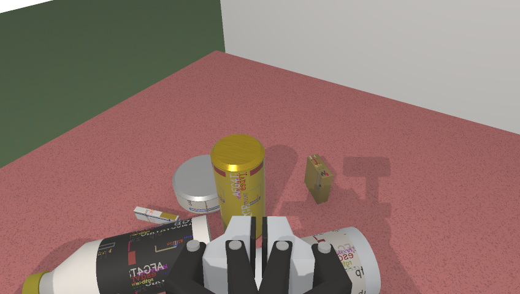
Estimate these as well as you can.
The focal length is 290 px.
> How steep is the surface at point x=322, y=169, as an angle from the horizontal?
1°
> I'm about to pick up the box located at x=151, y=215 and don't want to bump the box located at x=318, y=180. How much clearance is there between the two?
17.8 centimetres
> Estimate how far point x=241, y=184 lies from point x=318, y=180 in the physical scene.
13.3 centimetres
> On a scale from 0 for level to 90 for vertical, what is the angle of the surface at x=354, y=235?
20°
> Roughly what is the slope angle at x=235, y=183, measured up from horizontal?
90°
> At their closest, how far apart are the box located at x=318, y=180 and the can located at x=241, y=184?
7.6 centimetres
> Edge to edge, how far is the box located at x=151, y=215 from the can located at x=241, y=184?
5.5 centimetres
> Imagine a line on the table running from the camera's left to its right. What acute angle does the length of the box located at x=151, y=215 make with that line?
15°
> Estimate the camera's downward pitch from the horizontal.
42°
